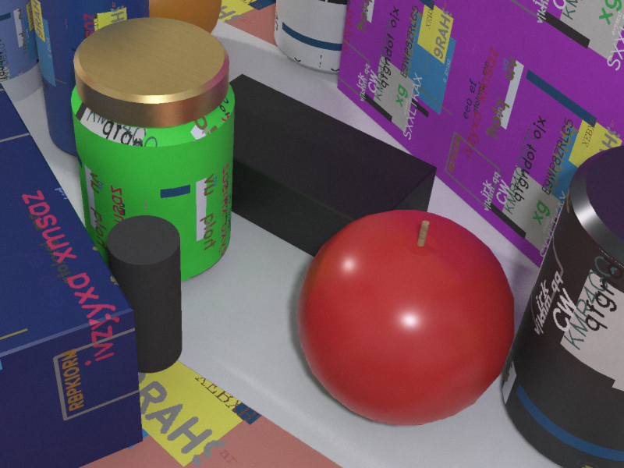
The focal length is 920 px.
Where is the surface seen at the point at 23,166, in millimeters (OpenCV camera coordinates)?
(-107, -25, 341)

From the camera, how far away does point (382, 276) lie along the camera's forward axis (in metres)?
0.317

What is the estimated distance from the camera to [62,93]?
434 mm

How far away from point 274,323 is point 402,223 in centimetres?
8.7

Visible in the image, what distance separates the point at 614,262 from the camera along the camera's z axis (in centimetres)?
28.5

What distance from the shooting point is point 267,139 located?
432 millimetres

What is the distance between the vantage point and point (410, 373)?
0.314 metres

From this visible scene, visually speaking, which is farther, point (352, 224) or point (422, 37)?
point (422, 37)

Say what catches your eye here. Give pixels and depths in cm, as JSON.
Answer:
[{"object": "box", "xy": [313, 169], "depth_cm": 41.9}]

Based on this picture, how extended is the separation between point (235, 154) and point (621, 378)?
0.198 meters

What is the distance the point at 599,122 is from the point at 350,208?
0.357 feet

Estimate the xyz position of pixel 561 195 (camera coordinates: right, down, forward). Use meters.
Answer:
(0.109, -0.017, 0.403)

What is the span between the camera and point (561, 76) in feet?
1.246

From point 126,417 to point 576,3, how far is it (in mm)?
232

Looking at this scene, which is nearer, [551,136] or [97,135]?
[97,135]

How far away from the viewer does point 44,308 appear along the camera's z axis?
29.2 cm

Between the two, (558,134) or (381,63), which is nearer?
(558,134)

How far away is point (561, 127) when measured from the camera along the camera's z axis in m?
0.389
